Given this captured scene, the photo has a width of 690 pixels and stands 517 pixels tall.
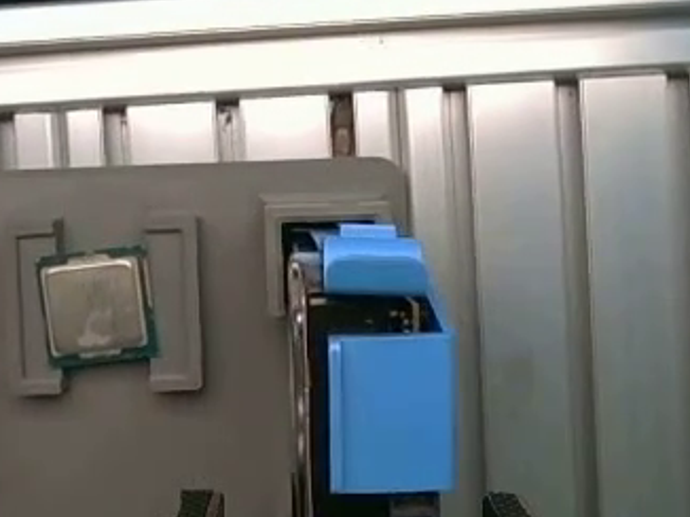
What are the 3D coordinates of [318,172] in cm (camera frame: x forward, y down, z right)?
(28.7, -3.0, -0.9)

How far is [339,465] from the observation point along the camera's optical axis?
5.46 inches

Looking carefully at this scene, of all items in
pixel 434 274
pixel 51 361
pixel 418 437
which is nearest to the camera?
pixel 418 437

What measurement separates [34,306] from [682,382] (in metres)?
0.23

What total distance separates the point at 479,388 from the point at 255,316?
85 millimetres

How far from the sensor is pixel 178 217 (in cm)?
27.6

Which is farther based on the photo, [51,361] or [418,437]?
[51,361]

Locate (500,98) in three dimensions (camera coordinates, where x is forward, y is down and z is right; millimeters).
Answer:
(295, -56, 55)

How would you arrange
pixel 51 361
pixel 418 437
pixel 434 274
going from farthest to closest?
pixel 434 274 > pixel 51 361 > pixel 418 437

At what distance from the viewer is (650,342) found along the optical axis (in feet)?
1.00

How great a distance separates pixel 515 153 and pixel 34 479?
204 millimetres

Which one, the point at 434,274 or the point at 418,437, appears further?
the point at 434,274

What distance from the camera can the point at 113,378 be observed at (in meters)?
0.29

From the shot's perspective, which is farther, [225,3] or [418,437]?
[225,3]

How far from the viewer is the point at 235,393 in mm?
292

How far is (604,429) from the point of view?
308mm

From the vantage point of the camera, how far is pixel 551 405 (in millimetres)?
306

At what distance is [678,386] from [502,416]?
0.06m

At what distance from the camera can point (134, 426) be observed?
0.29 meters

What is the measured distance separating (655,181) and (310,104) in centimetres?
12.5

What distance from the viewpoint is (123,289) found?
274 mm

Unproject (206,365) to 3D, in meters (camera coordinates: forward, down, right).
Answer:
(0.290, 0.037, -0.048)

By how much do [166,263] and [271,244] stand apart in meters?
0.04
